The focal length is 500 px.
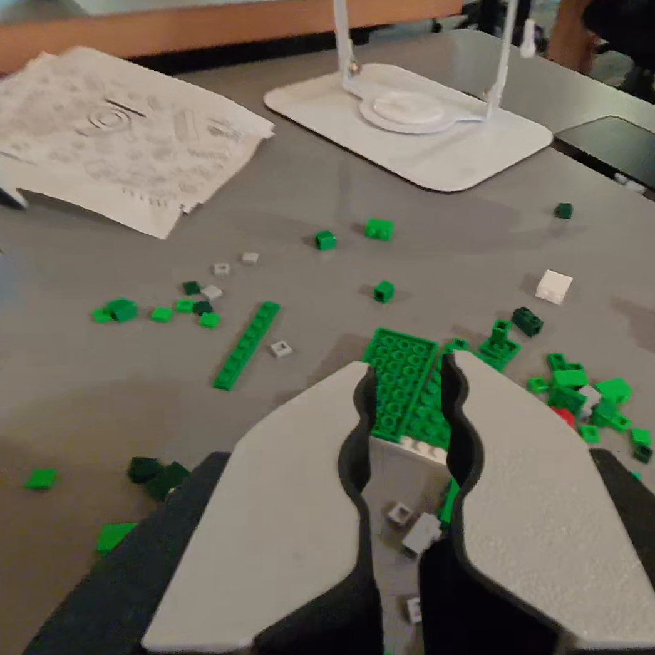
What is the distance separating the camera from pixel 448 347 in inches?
10.06

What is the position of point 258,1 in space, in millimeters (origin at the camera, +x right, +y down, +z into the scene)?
(-54, -306, 560)

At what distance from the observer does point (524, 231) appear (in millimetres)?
347

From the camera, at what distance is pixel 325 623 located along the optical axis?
0.064 metres

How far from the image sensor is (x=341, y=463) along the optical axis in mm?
90

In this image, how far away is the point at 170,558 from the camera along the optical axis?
7.5 cm

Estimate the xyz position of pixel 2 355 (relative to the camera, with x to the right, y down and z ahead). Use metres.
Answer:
(-0.152, 0.018, 0.277)

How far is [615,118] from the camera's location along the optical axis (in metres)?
0.486

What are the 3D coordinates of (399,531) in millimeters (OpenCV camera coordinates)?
(30, 83, 191)

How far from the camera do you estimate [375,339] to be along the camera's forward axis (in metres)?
0.253

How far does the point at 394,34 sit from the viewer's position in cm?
67.9

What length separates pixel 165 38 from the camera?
53.6 centimetres

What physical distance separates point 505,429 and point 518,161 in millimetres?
380
